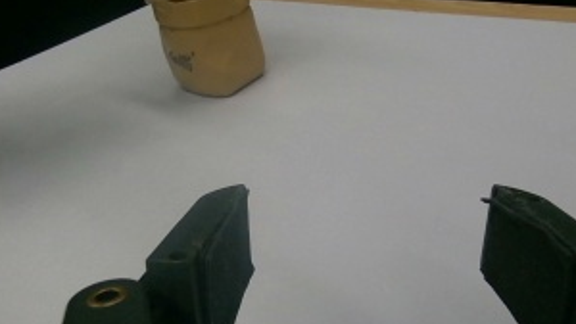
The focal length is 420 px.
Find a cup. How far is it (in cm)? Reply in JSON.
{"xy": [210, 33], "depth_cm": 30.7}
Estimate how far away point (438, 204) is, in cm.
21.3
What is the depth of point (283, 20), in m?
0.461
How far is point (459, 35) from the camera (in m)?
0.362
